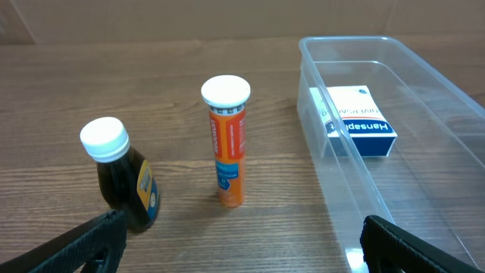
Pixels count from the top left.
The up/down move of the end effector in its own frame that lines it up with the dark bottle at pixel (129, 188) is 5.1 cm down.
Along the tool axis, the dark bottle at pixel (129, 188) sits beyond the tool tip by 8.7 cm.
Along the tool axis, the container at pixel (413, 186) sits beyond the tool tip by 15.1 cm.
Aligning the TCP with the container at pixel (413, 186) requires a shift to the right.
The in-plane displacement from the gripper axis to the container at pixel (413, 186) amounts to 19.0 cm right and 9.7 cm down.
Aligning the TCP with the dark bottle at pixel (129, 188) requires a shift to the left.
